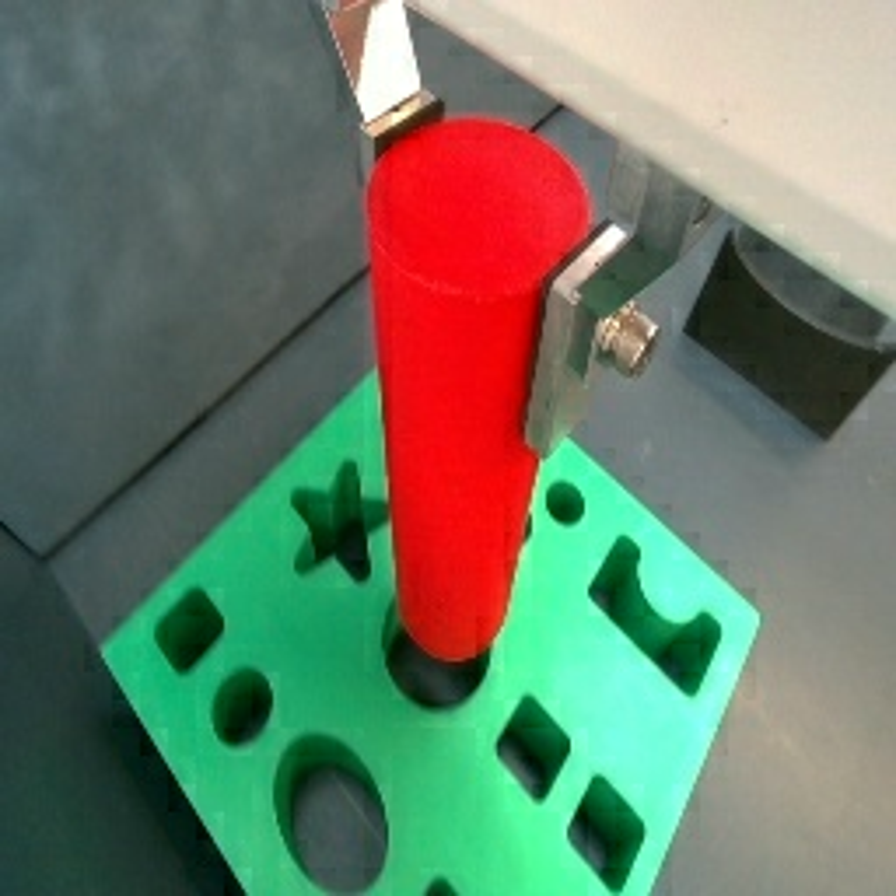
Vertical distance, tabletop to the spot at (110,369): 41 mm.
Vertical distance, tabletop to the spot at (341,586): 50 mm.
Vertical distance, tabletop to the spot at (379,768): 49 mm.
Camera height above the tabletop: 300 mm.
